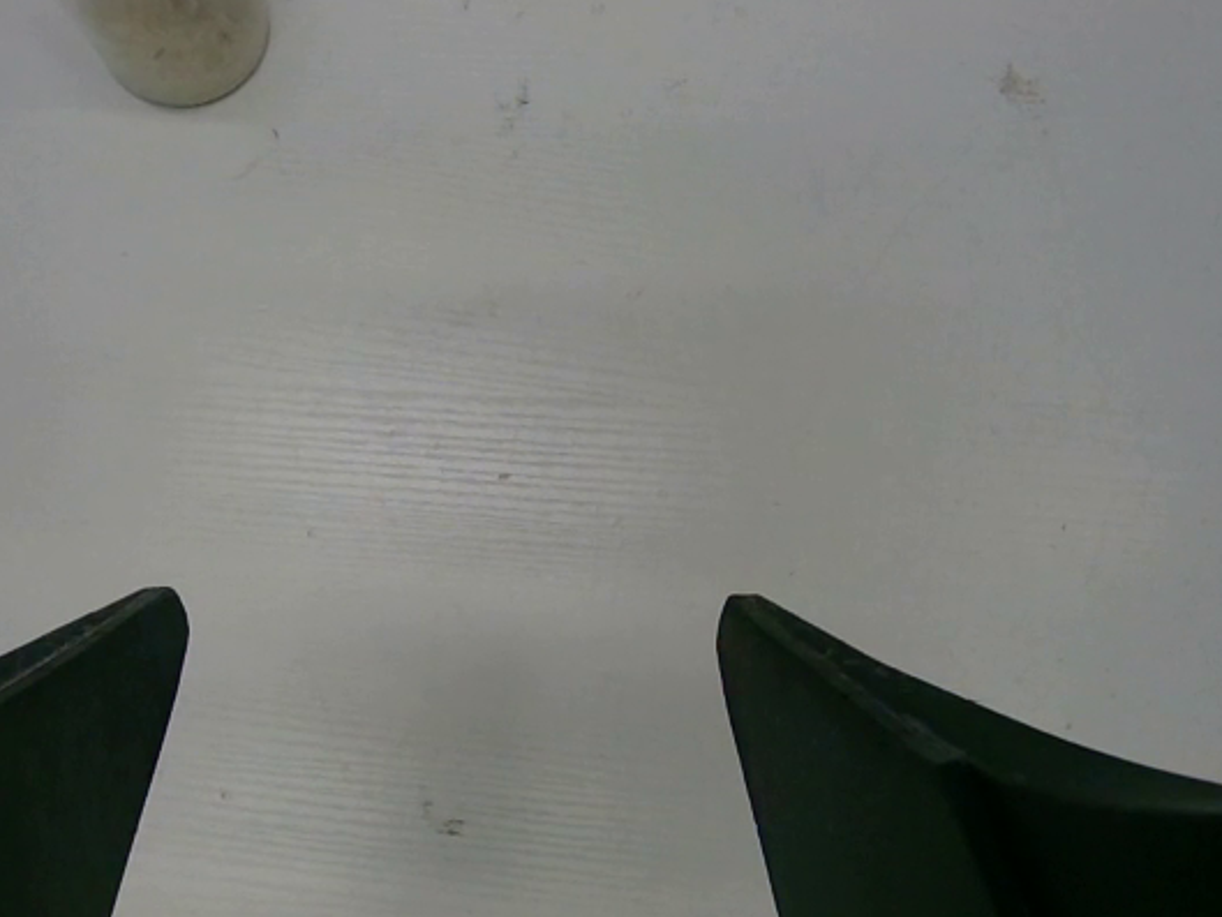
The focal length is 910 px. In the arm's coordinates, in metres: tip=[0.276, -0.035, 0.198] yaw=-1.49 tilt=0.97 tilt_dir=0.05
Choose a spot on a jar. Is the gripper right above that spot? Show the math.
Jar: at (174, 12)
Going straight down, the gripper lands at: (455, 598)
Offset right in the image ~ -0.092 m
Offset up in the image ~ 0.189 m
Image right, in the arm's axes = (cos(yaw), sin(yaw)) = (cos(-1.49), sin(-1.49)) = (0.081, -0.997)
Image up, in the arm's axes = (-sin(yaw), cos(yaw)) = (0.997, 0.081)
Move = offset right * image right + offset up * image up = -0.092 * (0.081, -0.997) + 0.189 * (0.997, 0.081) = (0.181, 0.107) m
Target = tip + move = (0.276, -0.035) + (0.181, 0.107) = (0.457, 0.072) m
Length of the move = sqrt(0.181**2 + 0.107**2) = 0.210 m
Lined up (within 0.02 m)? 0.210 >= 0.02, so no
